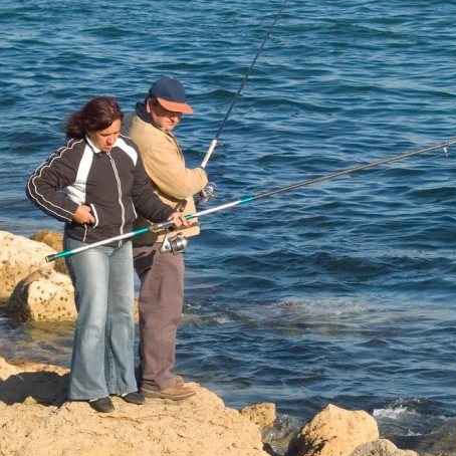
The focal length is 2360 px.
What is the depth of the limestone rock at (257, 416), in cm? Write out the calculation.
Opposite edges: (239, 411), (276, 411)
Physical span: about 21.1 cm
Span in the image = 276 - 239 = 37 px
Distance = focal length * physical span / span in the image = 2360 * 21.1 / 37 = 1345.8 cm
